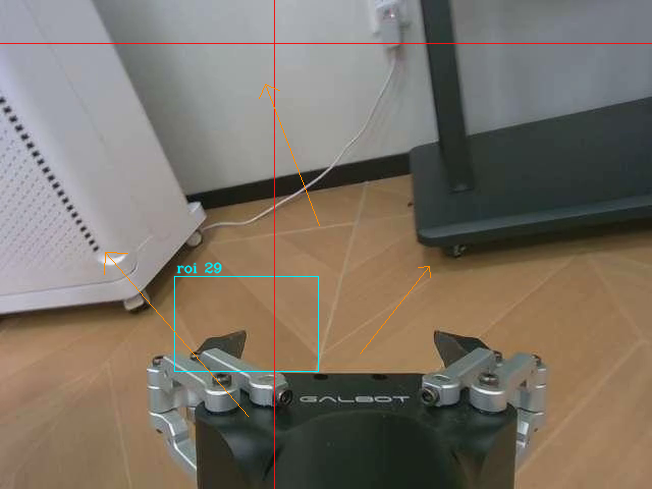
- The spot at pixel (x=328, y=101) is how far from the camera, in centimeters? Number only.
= 100.1
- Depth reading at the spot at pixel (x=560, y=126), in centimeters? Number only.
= 82.7
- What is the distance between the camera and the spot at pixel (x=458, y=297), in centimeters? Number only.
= 60.4
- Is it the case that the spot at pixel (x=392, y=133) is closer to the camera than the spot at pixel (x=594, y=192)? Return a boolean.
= false
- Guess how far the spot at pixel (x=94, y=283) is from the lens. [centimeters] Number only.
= 75.1
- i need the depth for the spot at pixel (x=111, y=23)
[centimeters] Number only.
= 100.3
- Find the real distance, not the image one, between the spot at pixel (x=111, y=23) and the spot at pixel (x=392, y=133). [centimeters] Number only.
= 76.4
